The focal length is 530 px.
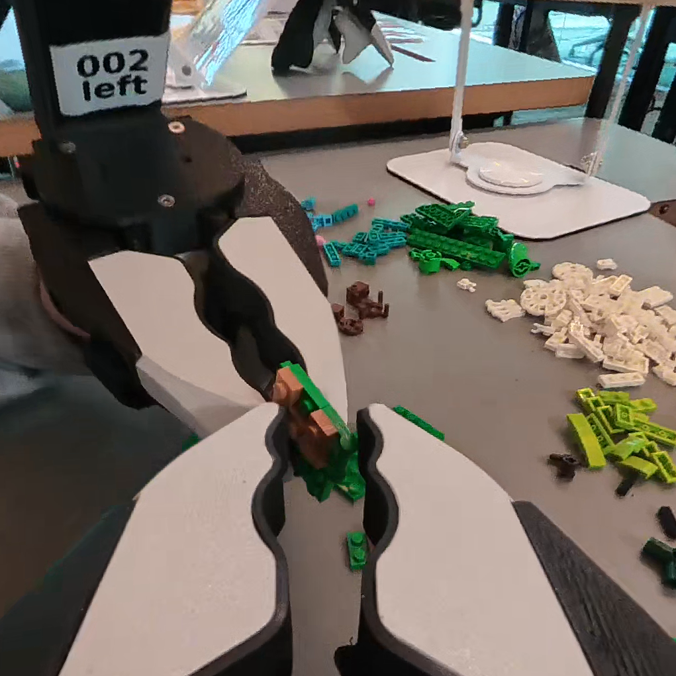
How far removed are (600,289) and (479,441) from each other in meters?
0.179

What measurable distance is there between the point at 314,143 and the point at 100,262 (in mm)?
571

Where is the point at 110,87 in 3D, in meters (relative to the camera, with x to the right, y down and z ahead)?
(-0.078, -0.082, 0.202)

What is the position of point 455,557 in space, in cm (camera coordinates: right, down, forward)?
(1.9, 3.4, 7.8)

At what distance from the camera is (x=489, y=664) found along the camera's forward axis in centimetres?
6.1

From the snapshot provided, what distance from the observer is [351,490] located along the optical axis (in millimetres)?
233

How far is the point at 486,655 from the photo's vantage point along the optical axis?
0.204 feet

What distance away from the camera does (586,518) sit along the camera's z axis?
0.229m

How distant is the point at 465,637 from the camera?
0.064m

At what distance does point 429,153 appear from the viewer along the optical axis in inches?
25.33

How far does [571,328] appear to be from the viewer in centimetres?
34.4

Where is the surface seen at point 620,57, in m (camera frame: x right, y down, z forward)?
(0.361, -0.343, 0.774)

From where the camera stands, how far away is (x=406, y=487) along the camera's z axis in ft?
0.309

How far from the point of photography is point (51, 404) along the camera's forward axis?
0.288m
